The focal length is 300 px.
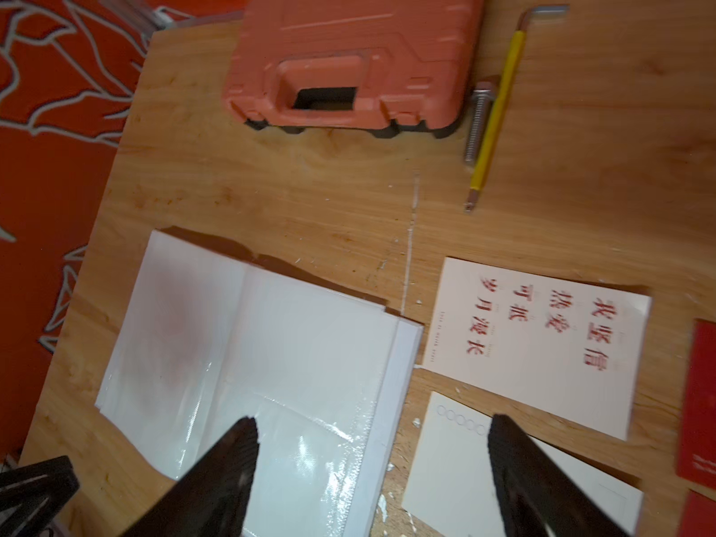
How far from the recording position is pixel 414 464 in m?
0.253

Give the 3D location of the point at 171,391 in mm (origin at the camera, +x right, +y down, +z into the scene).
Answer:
(-214, 133, 364)

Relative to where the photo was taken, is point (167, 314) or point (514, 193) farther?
point (167, 314)

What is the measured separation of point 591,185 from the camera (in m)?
0.225

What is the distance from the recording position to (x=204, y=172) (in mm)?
427

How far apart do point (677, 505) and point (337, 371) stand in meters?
0.253

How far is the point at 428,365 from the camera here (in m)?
0.256

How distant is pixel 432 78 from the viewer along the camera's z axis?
23.8 cm

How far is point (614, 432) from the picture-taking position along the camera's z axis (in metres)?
0.198

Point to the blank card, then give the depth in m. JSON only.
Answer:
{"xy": [451, 466], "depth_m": 0.241}

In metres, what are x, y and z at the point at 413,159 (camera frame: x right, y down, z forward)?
(0.056, -0.101, 0.295)

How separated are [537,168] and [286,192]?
0.263 m

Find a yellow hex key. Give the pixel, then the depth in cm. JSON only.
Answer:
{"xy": [496, 111], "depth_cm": 26.0}

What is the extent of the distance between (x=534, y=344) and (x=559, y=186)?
0.121 meters

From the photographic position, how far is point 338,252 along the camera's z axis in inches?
12.45

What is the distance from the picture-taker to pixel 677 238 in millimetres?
198

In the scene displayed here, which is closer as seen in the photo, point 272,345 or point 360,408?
point 360,408

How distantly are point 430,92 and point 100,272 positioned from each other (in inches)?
21.55

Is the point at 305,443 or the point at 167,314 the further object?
the point at 167,314
